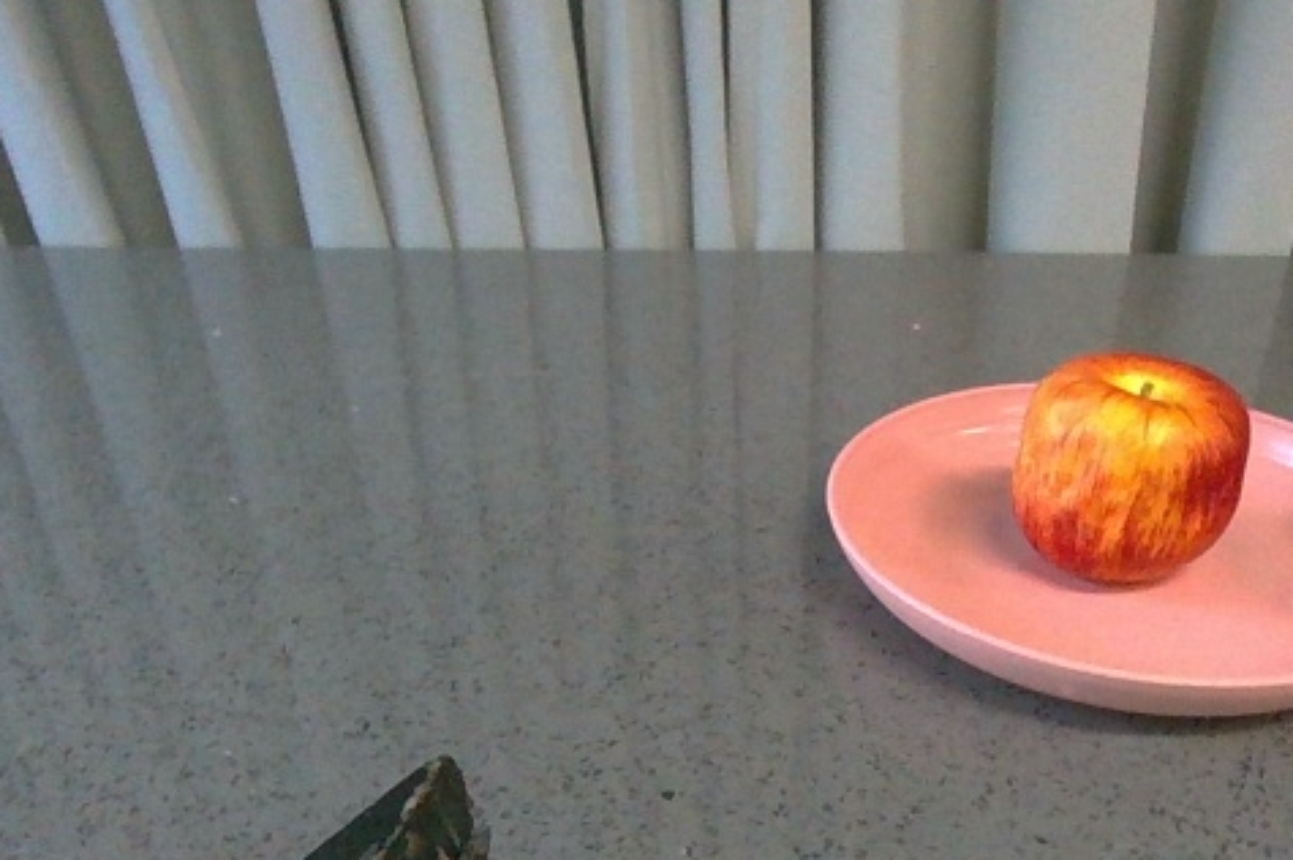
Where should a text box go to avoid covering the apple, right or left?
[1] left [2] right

1

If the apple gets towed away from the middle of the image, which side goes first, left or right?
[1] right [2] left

1

